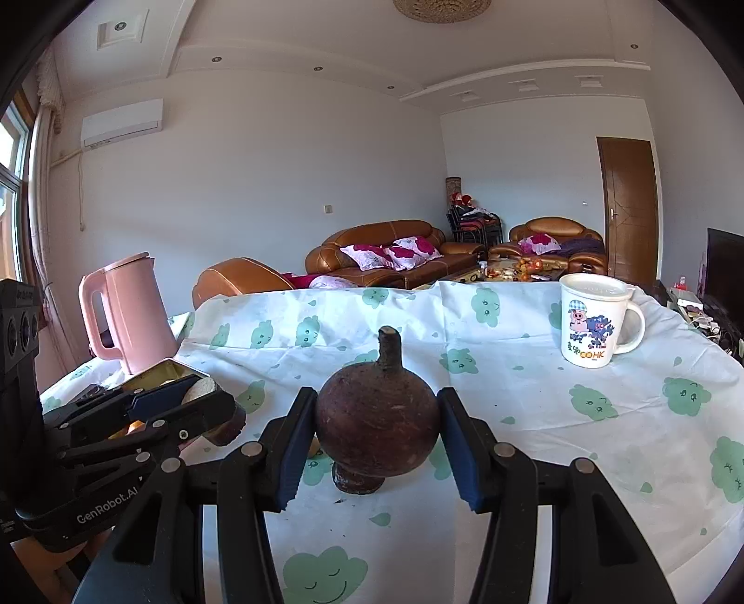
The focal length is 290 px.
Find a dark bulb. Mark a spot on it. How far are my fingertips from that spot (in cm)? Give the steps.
Where the fingertips would meet: pixel (377, 398), depth ≈ 12.9 cm
Dark bulb: pixel (377, 418), depth ≈ 9.6 cm
Ahead = object depth − fingertip depth = 9.6 − 12.9 = -3.3 cm
Right of the fingertips ≈ 0.0 cm
Down from the fingertips ≈ -0.2 cm
Distance = √(ahead² + right² + down²) = √((-3.3)² + 0.0² + (-0.2)²) = 3.3 cm
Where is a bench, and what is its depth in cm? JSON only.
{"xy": [535, 418], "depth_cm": 21.9}
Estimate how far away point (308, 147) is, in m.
2.631
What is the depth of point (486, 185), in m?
3.936
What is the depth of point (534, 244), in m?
2.959
